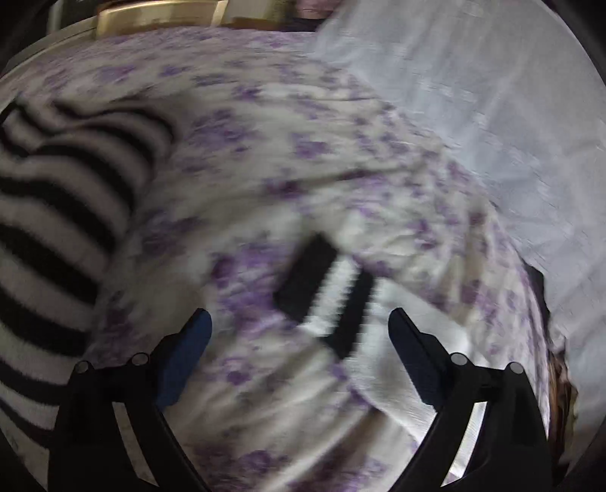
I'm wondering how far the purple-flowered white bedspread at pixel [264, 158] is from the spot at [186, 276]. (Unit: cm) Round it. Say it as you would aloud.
Eleven centimetres.

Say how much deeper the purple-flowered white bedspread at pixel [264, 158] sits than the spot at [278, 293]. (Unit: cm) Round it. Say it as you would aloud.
Five centimetres.

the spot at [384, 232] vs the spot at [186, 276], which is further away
The spot at [384, 232].

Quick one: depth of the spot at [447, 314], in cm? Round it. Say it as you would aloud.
Eighteen centimetres.

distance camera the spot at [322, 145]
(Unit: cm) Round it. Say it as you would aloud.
Twenty-two centimetres.

